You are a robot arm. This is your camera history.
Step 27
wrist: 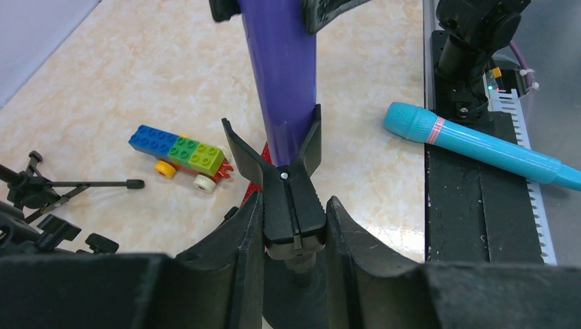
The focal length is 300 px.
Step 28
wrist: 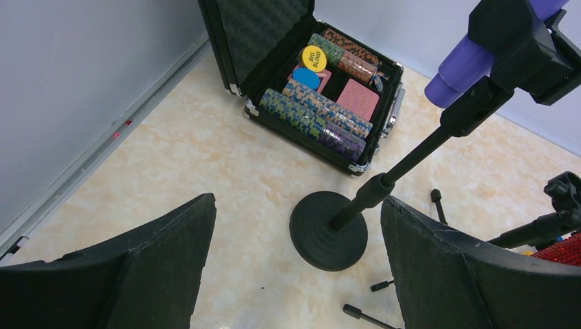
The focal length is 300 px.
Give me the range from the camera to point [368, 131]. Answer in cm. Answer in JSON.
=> {"estimate_cm": 46.6}
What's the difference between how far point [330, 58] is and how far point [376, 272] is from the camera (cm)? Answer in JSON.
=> {"estimate_cm": 15.6}
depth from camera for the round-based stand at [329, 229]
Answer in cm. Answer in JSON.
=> {"estimate_cm": 39.0}
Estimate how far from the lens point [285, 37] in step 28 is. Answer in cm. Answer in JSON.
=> {"estimate_cm": 53.3}
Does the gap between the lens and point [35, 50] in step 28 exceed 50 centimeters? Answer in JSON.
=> {"estimate": false}
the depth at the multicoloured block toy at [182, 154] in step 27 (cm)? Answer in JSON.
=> {"estimate_cm": 37.0}
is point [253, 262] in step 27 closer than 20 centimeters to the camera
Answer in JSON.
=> {"estimate": true}
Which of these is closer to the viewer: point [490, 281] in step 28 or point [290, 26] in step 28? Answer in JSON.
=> {"estimate": "point [490, 281] in step 28"}
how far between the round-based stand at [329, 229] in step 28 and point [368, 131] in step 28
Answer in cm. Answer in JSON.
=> {"estimate_cm": 17.3}
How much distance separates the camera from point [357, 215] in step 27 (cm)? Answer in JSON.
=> {"estimate_cm": 36.2}
